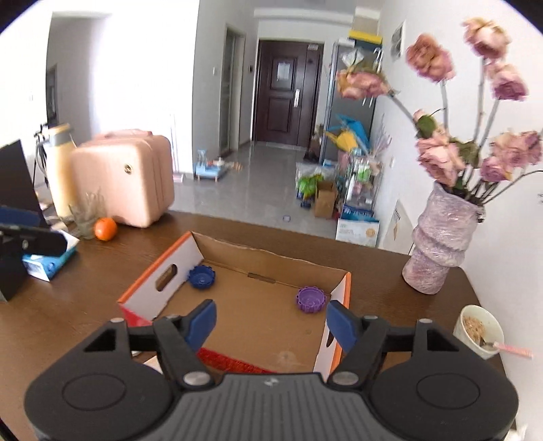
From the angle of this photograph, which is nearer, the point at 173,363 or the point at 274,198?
the point at 173,363

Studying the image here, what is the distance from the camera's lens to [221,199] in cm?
250.7

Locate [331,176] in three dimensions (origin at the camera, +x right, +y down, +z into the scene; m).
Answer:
(0.618, -0.726, 2.542)

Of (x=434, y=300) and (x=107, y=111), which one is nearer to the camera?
(x=434, y=300)

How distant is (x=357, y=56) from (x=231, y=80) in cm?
203.0

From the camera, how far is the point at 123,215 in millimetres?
593

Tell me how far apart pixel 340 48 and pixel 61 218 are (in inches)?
115.27

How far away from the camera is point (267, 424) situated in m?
0.041

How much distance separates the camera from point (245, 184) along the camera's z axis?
2.883 m

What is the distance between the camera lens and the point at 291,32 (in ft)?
10.656

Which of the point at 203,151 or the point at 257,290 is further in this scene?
the point at 203,151

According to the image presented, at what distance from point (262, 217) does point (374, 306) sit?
6.070 feet

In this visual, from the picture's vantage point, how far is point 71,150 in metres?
0.575

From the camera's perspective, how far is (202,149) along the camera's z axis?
2.926 metres

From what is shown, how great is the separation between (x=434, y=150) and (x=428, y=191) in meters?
0.893

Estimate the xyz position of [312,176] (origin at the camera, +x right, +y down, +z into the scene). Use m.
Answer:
(0.413, -0.729, 2.582)

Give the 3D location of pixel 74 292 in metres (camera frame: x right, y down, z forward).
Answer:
(-0.423, 0.101, 0.409)

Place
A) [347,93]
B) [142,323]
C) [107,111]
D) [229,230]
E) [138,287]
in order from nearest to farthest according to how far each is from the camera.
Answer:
[347,93] < [142,323] < [138,287] < [229,230] < [107,111]

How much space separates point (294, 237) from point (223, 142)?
135.17 inches

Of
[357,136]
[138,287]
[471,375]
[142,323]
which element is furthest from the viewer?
[357,136]

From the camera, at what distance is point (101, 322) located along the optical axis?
1.201ft

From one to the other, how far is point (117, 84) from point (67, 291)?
3.225 meters

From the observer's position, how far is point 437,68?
0.217 metres
